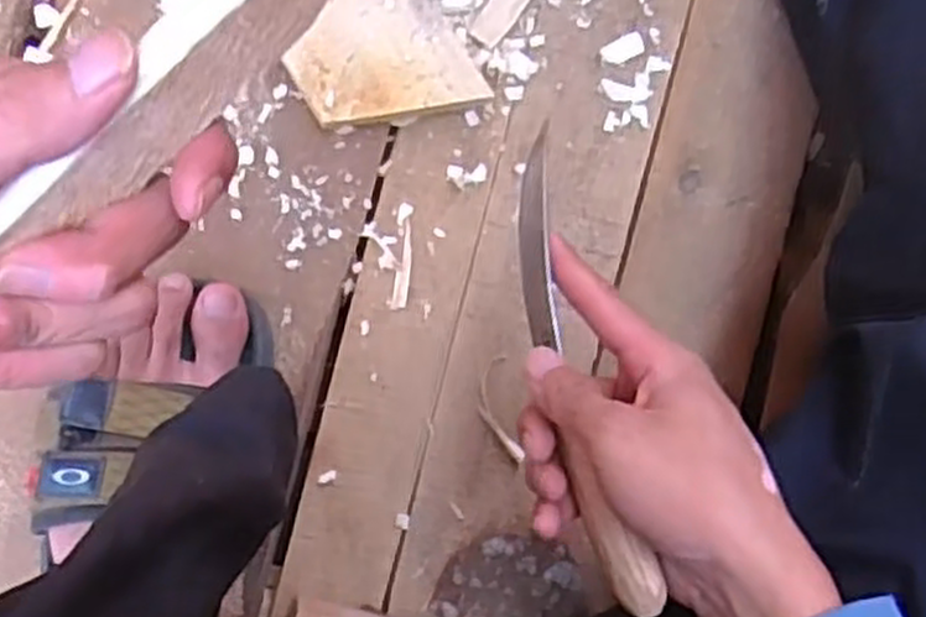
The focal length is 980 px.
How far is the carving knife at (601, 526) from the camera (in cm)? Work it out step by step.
Edges: (525, 164), (647, 616)
Actual size across the view ≈ 20.1 cm
Apparent size = √((647 − 525)² + (616 − 164)²) = 468 px
Depth = focal length × actual size ÷ apparent size = 980 × 20.1 ÷ 468 = 42.1 cm
